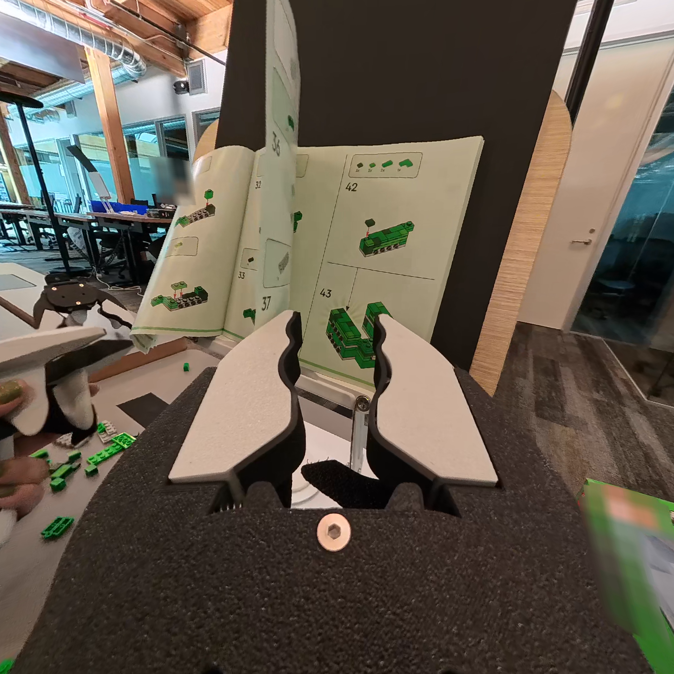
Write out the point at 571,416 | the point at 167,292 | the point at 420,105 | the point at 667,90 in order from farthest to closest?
the point at 667,90
the point at 571,416
the point at 167,292
the point at 420,105

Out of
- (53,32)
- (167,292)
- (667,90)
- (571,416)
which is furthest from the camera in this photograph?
(53,32)

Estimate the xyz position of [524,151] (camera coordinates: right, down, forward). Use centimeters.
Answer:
(11.1, -11.0, 16.8)

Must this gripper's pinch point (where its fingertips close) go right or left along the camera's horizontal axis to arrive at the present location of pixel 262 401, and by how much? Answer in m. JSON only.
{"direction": "left", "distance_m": 0.021}

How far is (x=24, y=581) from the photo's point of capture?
0.229 metres

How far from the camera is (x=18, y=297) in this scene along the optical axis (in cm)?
78.4

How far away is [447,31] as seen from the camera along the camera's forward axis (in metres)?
0.184

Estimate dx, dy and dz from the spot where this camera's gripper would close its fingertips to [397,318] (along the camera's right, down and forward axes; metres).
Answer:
(0.043, -0.003, 0.056)

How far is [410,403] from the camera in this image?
0.261ft

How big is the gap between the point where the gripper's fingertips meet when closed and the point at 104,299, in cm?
63.3

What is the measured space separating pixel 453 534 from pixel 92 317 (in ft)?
2.799

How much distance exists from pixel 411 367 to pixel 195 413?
0.215ft

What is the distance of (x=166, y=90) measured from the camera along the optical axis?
4.728 m

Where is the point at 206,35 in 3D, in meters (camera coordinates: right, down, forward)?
(-1.863, -4.299, 4.030)

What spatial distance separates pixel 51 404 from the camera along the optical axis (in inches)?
8.60

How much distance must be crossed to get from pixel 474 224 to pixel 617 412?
2243mm

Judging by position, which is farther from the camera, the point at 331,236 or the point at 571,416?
the point at 571,416

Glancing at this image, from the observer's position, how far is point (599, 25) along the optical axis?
825mm

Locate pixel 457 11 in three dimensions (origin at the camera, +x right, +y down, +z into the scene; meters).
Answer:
(0.077, -0.208, 0.181)

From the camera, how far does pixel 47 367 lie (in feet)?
0.691

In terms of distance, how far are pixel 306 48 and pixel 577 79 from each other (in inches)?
44.37

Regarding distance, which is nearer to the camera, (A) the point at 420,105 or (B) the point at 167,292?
(A) the point at 420,105

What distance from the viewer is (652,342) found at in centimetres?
261.8

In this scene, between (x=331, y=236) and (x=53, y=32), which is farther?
(x=53, y=32)

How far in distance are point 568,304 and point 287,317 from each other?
12.224 ft

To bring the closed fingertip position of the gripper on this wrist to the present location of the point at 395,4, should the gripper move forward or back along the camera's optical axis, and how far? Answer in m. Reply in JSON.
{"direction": "forward", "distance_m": 0.056}

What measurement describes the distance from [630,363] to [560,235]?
4.345 ft
